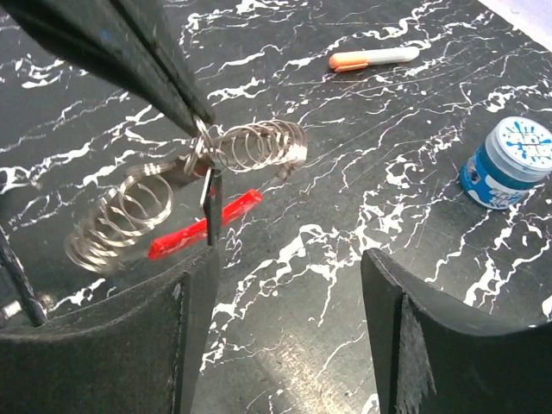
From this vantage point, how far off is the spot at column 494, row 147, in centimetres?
Around 32.3 cm.
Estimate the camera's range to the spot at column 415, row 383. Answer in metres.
0.074 m.
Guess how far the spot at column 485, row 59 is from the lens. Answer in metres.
Looks like 0.494 m.
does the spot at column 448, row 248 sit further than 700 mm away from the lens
No.
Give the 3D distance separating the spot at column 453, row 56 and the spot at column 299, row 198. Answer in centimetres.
Around 32.6 cm.
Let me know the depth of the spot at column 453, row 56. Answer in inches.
Around 19.3 in.
